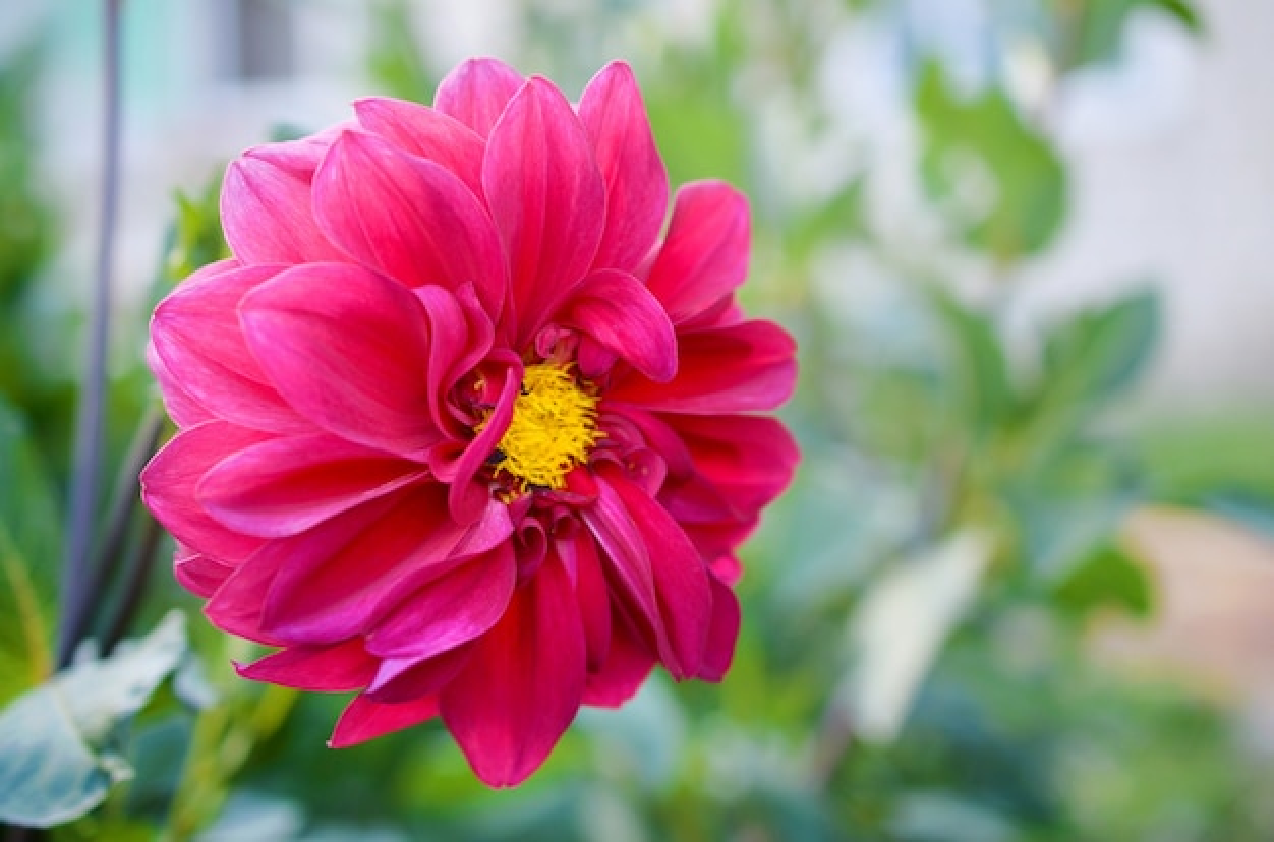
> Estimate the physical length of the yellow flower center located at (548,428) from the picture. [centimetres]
2.0
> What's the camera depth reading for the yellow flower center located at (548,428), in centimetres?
29.7
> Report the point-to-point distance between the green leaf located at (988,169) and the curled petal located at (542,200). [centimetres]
36.1
